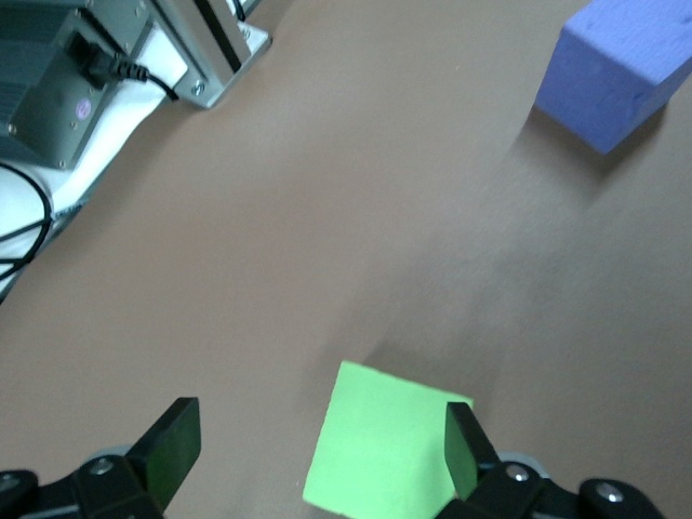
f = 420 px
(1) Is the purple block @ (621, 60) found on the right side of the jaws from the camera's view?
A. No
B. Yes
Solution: B
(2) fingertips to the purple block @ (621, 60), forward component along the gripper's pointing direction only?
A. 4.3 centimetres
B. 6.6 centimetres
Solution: B
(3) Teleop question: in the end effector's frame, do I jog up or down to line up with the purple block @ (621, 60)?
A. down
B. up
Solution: B
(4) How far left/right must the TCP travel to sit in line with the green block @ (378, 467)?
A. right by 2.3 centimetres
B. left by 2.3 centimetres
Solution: A
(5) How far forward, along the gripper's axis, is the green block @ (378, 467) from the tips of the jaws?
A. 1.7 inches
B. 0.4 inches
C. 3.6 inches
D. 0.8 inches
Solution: B
